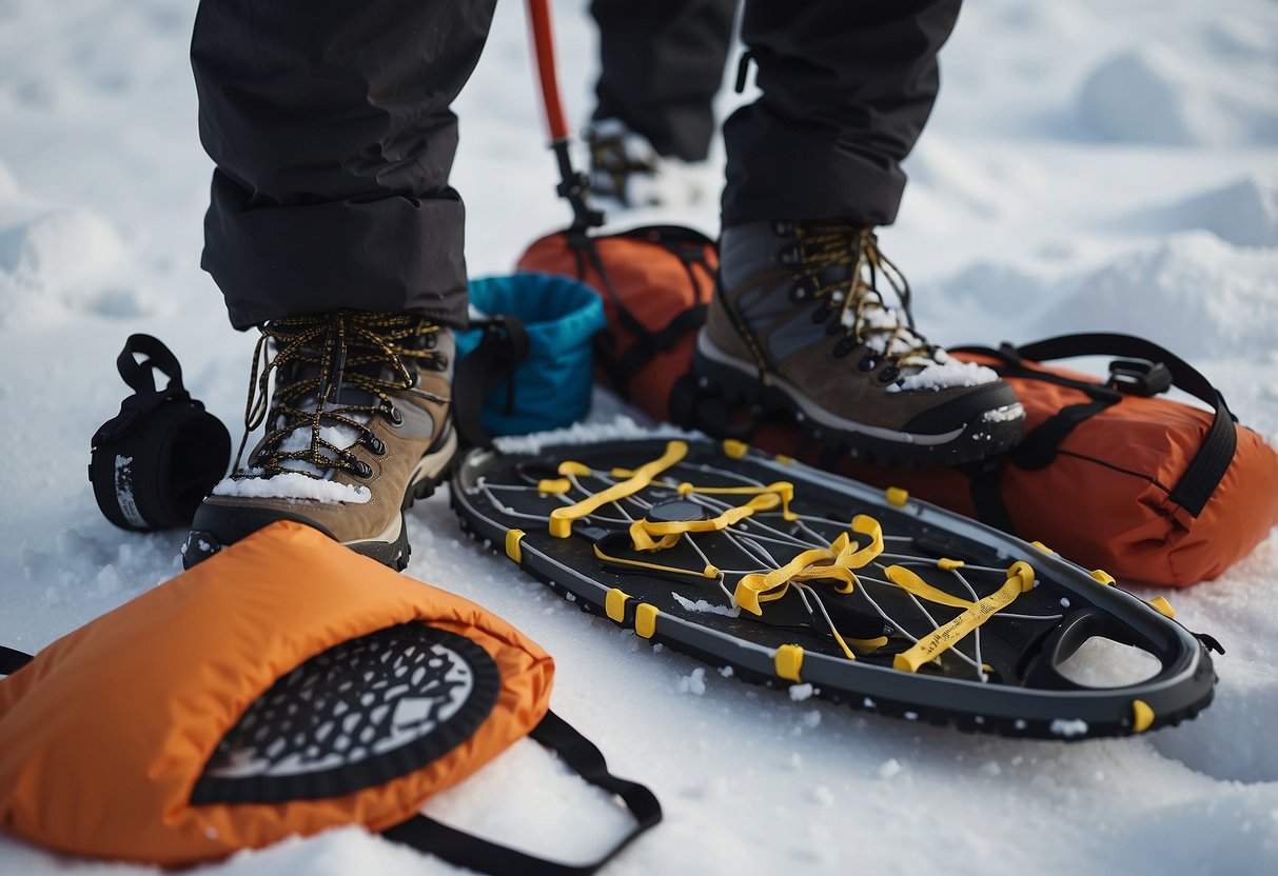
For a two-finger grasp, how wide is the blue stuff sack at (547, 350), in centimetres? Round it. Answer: I'd estimate 15cm.
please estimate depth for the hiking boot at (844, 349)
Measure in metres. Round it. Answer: Somewhere near 1.09m.
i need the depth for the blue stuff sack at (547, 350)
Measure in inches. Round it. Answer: Roughly 47in.
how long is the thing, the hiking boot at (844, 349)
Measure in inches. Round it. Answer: It measures roughly 11in.
